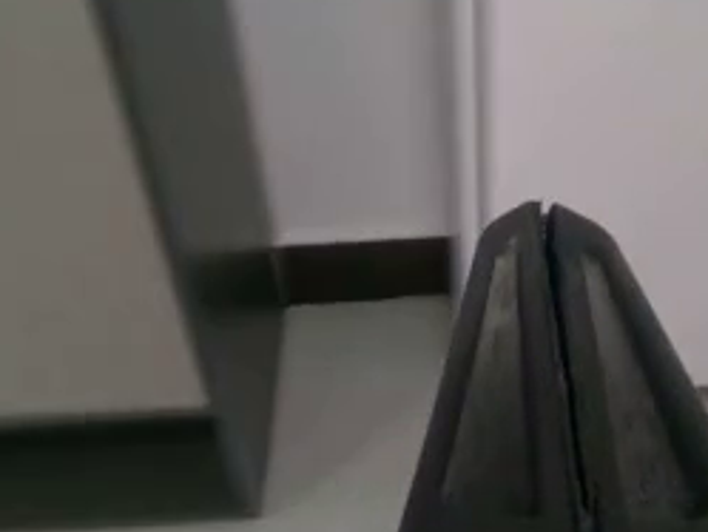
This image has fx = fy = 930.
Prompt: Distance of the point at x=174, y=64 from the lens?
Response: 22.5 inches

Prompt: What is the depth value of the point at x=154, y=411?
Response: 25.5 inches

Prompt: How far from the camera would you say the point at x=103, y=331 is?
Response: 23.6 inches

Prompt: What's nearer the camera in this picture, the point at x=177, y=146 or the point at x=331, y=268?
Response: The point at x=177, y=146

Prompt: Which sits further from the lens, the point at x=317, y=243 or the point at x=615, y=75?
Response: The point at x=317, y=243

